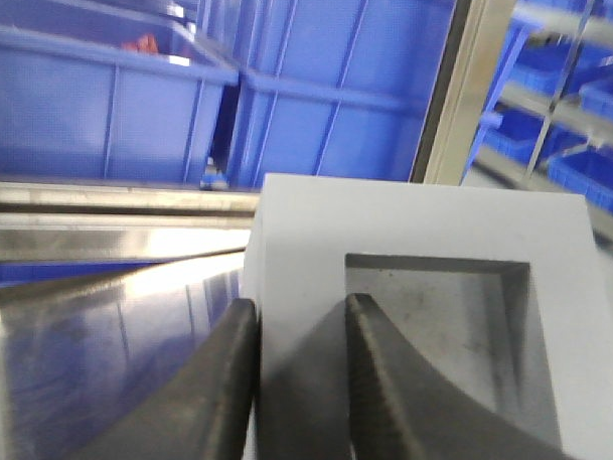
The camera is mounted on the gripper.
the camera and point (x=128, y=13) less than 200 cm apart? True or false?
true
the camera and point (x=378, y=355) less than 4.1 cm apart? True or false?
false
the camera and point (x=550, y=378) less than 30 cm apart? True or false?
true
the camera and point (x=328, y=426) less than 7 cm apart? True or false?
false
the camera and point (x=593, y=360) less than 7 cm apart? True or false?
false
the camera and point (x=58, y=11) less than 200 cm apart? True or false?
true
